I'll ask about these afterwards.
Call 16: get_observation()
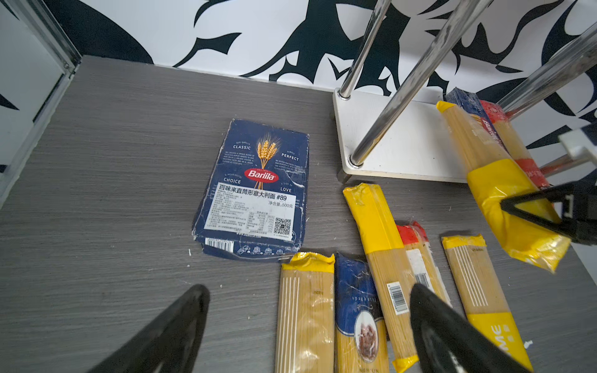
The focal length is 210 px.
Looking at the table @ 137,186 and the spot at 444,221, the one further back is the spot at 444,221.
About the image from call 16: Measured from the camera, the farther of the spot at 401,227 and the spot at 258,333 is the spot at 401,227.
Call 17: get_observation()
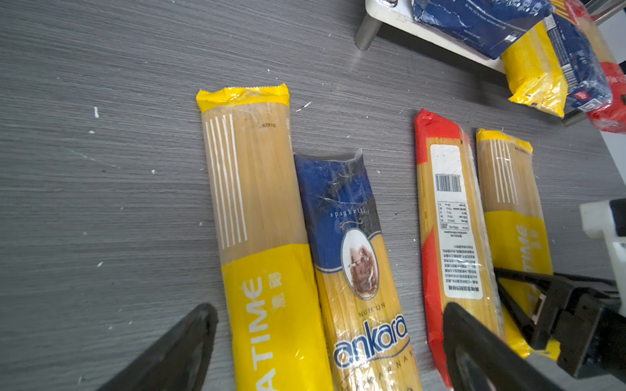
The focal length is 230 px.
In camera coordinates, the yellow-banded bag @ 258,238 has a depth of 18.2 cm.
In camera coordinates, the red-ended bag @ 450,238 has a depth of 24.7 cm.
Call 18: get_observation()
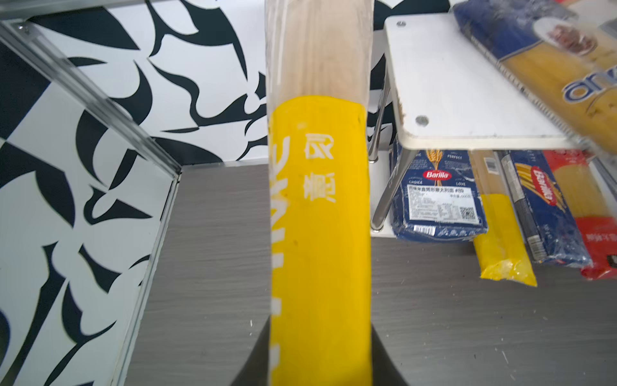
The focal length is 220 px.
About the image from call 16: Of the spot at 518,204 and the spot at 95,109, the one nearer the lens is the spot at 518,204.
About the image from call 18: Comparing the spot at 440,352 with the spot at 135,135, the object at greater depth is the spot at 135,135.
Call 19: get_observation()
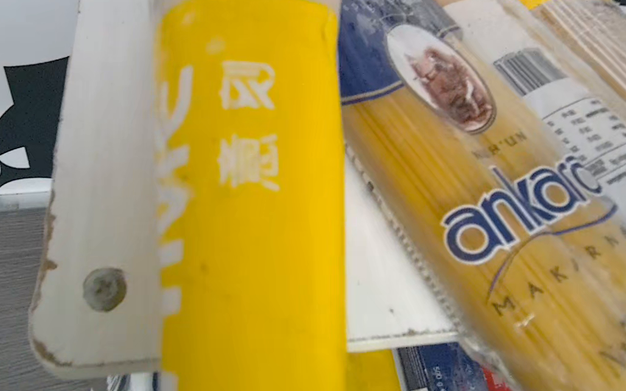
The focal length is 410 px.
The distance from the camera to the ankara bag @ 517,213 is 15.4 cm.
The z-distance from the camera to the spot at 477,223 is 15.0 cm.
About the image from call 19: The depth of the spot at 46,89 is 35.5 cm.
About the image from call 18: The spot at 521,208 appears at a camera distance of 42.6 cm.
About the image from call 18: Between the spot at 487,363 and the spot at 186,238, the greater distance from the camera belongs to the spot at 186,238.
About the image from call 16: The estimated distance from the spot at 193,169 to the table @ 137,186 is 8.5 cm.
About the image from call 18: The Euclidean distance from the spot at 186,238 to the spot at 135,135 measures 26.6 cm.
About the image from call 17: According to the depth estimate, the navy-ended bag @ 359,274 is 20.5 cm from the camera.
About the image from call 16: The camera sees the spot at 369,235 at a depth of 35.6 cm.
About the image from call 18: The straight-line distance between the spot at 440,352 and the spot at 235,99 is 63.5 cm.
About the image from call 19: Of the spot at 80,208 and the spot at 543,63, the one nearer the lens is the spot at 80,208.
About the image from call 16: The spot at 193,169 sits 37.4 cm from the camera.
